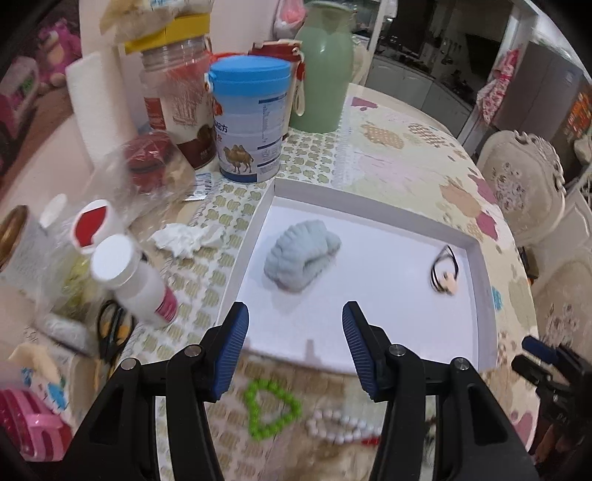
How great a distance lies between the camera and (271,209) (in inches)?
11.79

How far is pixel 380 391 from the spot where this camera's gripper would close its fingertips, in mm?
75

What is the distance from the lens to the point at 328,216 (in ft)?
0.995

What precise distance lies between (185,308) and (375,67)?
131.93 inches

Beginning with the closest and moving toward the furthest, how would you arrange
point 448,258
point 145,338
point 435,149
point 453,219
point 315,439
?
point 315,439 < point 145,338 < point 448,258 < point 453,219 < point 435,149

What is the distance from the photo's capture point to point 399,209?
0.288 meters

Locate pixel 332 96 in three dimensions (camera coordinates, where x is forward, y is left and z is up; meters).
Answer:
(0.368, -0.071, 0.297)

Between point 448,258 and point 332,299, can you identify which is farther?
point 448,258

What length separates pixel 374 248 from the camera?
0.284 m

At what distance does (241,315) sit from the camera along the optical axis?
0.352 ft

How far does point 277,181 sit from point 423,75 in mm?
3363

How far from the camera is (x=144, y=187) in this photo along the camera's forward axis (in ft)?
0.787

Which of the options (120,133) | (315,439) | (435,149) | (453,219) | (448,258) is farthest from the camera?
(435,149)

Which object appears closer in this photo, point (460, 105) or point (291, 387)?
point (291, 387)

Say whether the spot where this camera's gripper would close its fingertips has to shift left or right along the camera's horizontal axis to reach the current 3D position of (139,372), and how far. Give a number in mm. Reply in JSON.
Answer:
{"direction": "left", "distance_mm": 57}

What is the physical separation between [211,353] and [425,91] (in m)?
3.620

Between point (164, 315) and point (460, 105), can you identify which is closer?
point (164, 315)

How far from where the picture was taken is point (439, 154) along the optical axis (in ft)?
1.577

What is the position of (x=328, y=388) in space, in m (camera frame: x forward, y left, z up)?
(0.192, -0.032, -0.138)

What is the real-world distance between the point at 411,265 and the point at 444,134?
2.046ft

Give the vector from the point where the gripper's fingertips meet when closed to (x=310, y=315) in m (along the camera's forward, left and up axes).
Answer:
(0.099, -0.016, -0.034)

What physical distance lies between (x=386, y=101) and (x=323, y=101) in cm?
45.3

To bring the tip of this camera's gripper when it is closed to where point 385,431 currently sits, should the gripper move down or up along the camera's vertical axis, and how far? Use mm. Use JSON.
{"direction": "down", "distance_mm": 16}

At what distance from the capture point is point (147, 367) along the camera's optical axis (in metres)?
0.066

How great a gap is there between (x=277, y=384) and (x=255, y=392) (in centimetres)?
2.2

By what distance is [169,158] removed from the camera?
0.248 metres

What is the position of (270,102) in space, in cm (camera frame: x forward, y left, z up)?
(22.8, 3.1, 17.2)
